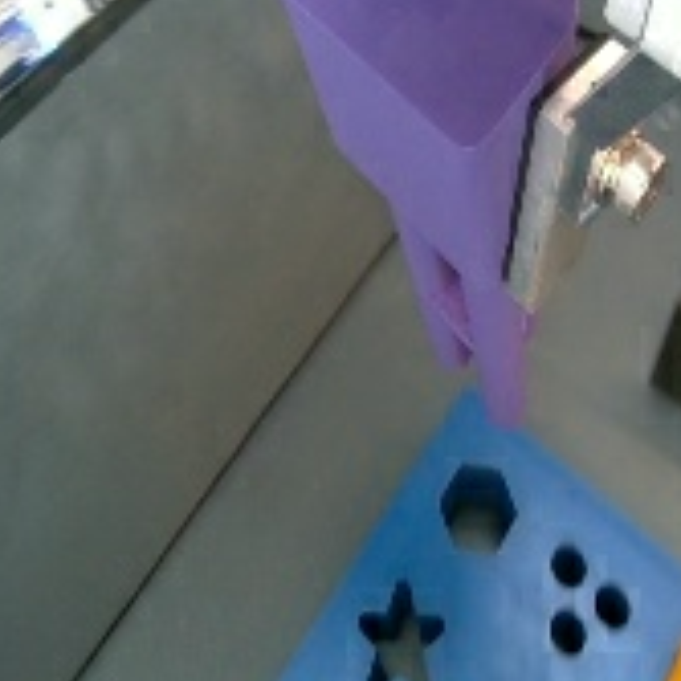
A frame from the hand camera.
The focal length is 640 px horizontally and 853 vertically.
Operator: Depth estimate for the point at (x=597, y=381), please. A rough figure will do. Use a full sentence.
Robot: The point at (x=597, y=381) has a depth from the camera of 44 centimetres.
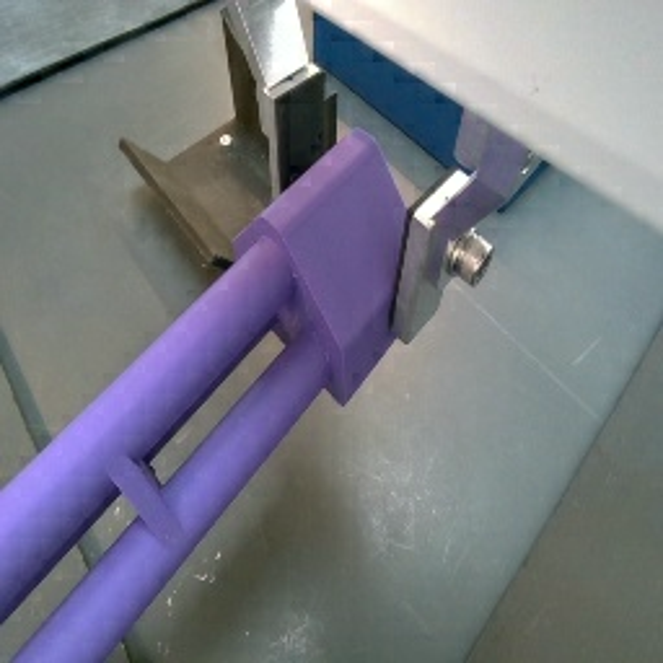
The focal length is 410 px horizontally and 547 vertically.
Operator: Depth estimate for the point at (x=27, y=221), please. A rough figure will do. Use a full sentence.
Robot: The point at (x=27, y=221) has a depth from the camera of 31 centimetres.
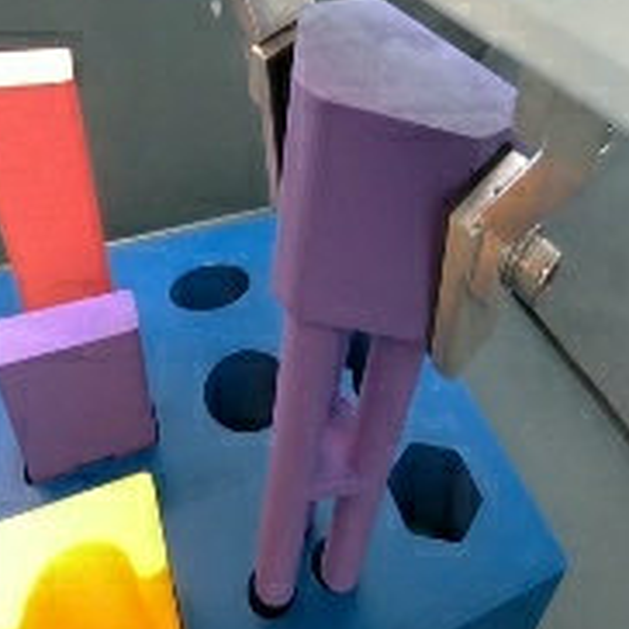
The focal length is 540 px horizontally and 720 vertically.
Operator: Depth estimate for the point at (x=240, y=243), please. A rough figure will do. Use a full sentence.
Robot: The point at (x=240, y=243) has a depth from the camera of 34 centimetres.
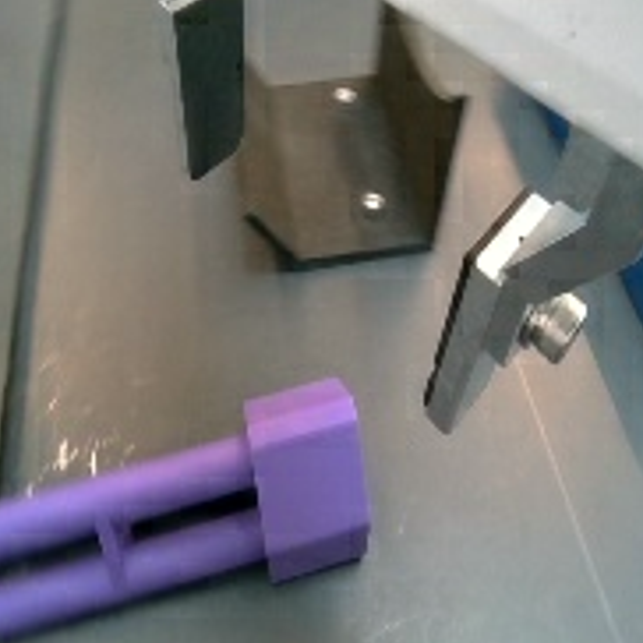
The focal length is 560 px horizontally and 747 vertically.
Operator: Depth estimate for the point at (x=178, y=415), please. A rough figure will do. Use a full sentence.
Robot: The point at (x=178, y=415) has a depth from the camera of 26 centimetres.
